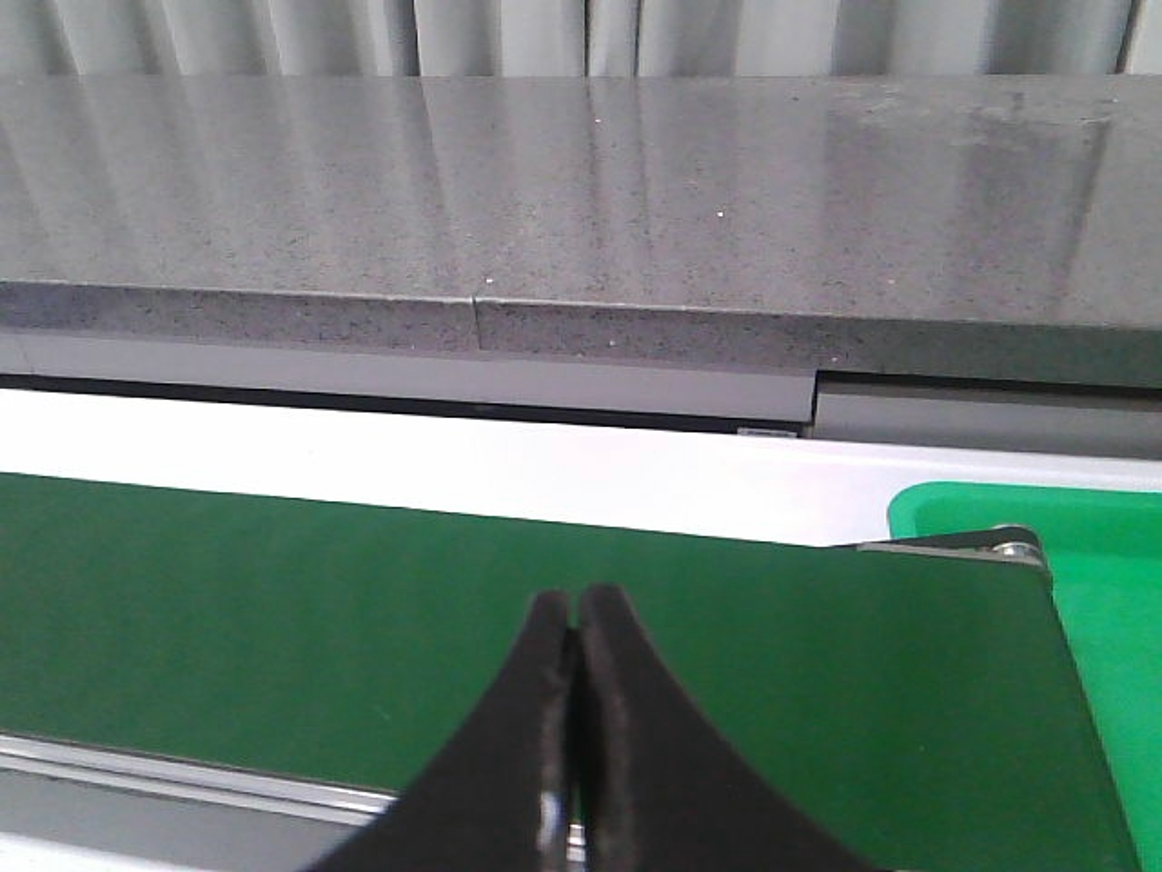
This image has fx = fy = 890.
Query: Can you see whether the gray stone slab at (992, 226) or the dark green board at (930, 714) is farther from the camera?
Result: the gray stone slab
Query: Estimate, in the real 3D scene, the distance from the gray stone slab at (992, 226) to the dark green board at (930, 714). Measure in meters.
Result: around 0.444 m
